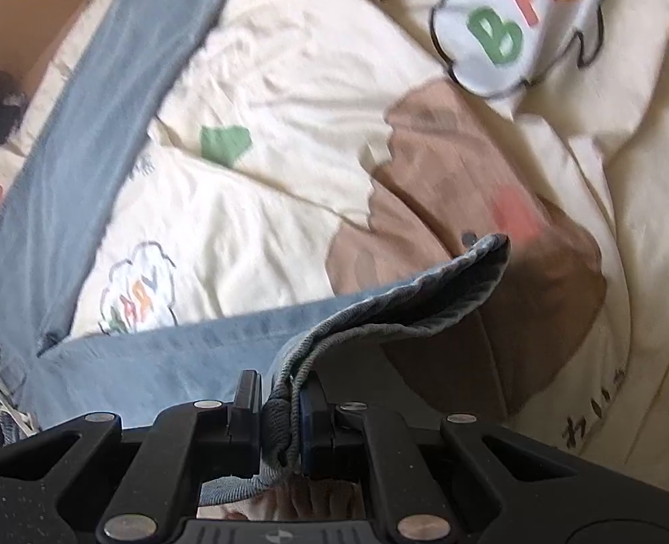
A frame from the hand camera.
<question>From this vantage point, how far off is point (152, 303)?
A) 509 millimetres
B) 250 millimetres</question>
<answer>A</answer>
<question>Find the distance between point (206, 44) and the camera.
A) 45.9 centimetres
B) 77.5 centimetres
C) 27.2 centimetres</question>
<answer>A</answer>
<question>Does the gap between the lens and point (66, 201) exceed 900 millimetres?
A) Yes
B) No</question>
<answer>B</answer>
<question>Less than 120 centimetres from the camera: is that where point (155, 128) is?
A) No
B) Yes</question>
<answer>B</answer>
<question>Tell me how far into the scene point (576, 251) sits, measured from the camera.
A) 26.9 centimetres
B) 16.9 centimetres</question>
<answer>A</answer>
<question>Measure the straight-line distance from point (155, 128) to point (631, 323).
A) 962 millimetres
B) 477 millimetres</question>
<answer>B</answer>
